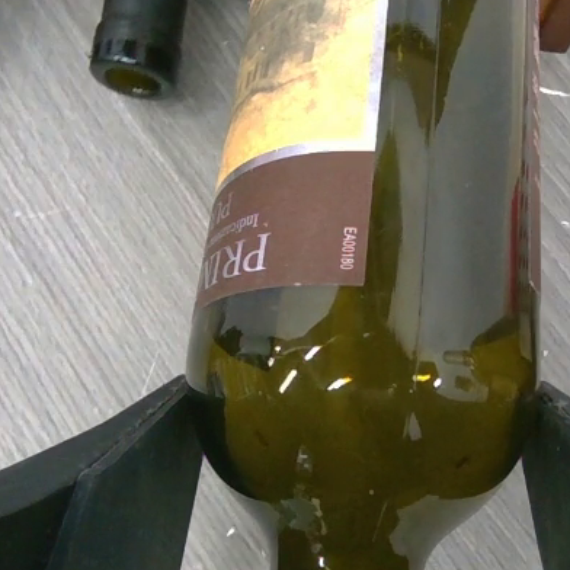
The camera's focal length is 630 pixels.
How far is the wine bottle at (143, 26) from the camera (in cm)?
20.2
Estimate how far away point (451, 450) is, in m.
0.108
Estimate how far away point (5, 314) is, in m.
0.226
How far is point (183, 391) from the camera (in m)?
0.133
